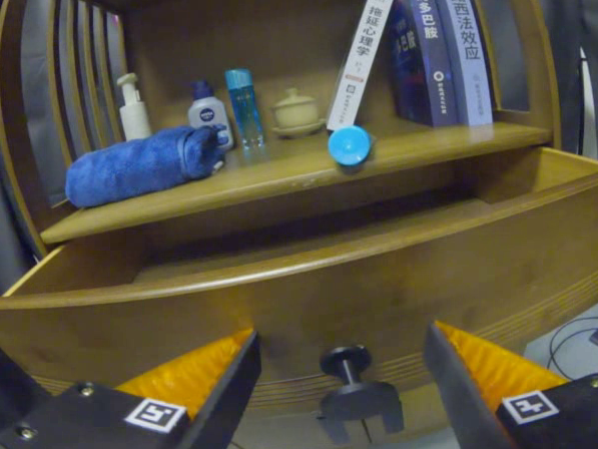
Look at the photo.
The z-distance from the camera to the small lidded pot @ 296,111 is 45 cm.
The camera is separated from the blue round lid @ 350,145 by 23 cm.
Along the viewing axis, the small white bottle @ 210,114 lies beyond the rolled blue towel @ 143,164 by 19 cm.
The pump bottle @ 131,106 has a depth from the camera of 43 cm.
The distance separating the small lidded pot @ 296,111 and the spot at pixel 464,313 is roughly 40 cm.
